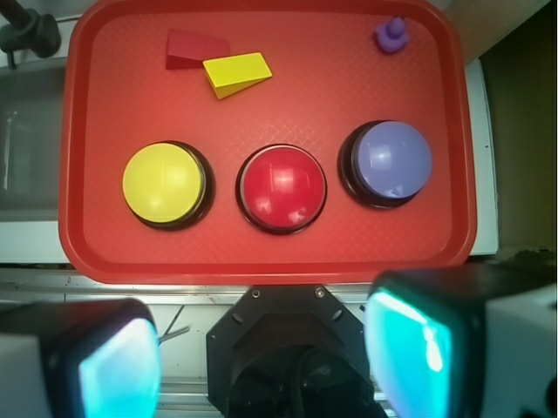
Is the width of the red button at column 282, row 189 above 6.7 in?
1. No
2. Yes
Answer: 1.
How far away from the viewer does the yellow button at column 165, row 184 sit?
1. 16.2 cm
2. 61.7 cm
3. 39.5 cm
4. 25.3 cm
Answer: 4.
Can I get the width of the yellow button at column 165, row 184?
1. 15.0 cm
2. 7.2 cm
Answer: 2.
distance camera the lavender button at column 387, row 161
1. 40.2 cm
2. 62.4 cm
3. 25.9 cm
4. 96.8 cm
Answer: 3.
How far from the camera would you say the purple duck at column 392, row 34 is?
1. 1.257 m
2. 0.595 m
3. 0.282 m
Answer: 3.
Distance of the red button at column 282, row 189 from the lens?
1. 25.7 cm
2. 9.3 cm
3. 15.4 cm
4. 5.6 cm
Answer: 1.
